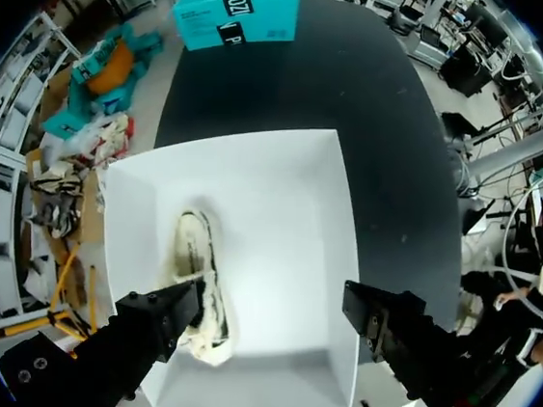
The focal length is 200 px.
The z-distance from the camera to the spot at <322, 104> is 37.4 cm.
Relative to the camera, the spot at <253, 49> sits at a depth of 40.5 cm.
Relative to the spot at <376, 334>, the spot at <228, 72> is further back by 32.2 cm.
